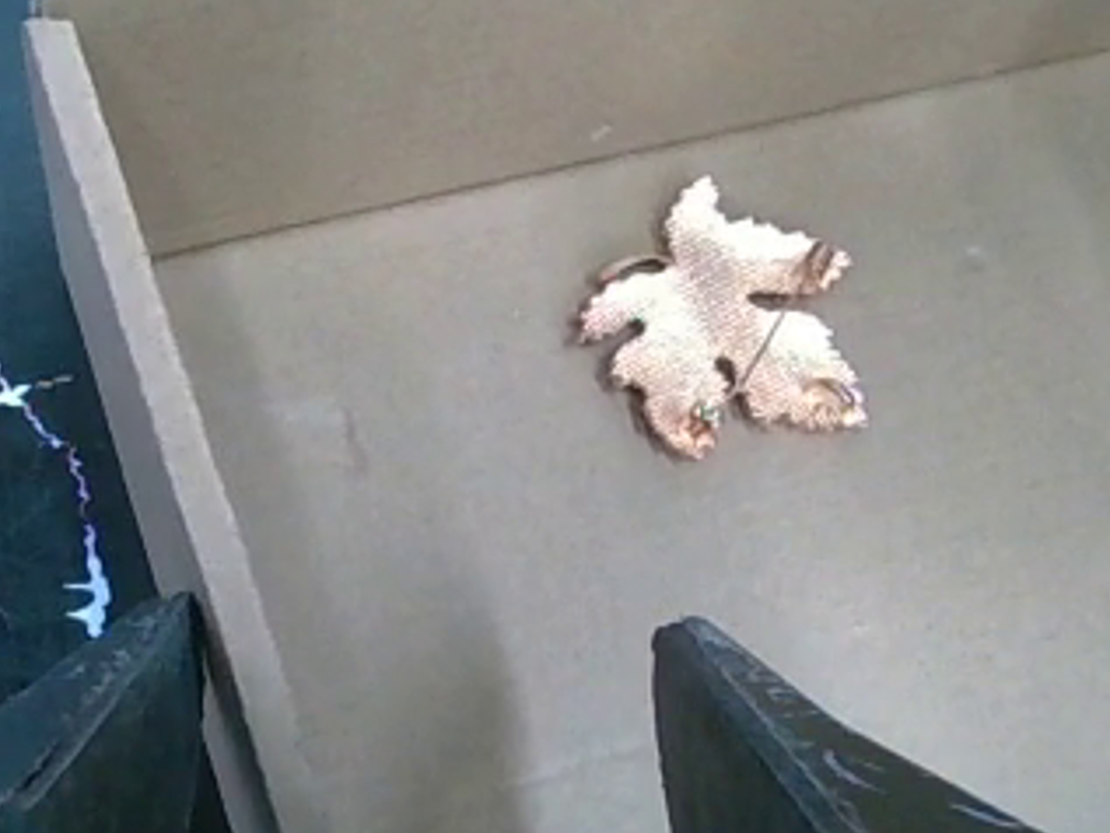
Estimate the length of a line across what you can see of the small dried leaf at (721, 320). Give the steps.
Actual size ≈ 3.9 cm
Opposite edges: (655, 257), (835, 428)
Size in pixels = √((835 - 655)² + (428 - 257)²) = 248 px
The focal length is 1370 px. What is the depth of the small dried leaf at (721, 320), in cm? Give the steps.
Depth = focal length × actual size / size in pixels = 1370 × 3.9 / 248 = 21.5 cm
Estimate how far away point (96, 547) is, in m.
0.192
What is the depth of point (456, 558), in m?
0.199
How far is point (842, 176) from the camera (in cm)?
23.2
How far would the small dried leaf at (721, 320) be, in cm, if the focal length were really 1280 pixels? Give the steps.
Depth = focal length × actual size / size in pixels = 1280 × 3.9 / 248 = 20.1 cm
